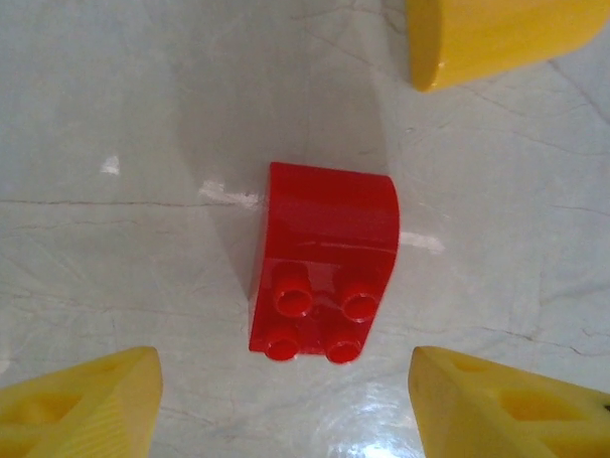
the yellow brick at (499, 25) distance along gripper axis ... 0.8 cm
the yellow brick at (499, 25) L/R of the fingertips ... Right
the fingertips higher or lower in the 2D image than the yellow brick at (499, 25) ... Lower
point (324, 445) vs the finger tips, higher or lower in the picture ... Lower
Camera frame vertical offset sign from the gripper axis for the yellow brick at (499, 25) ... Up
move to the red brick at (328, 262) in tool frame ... Right by 1.0 cm, up by 2.3 cm and forward by 0.9 cm
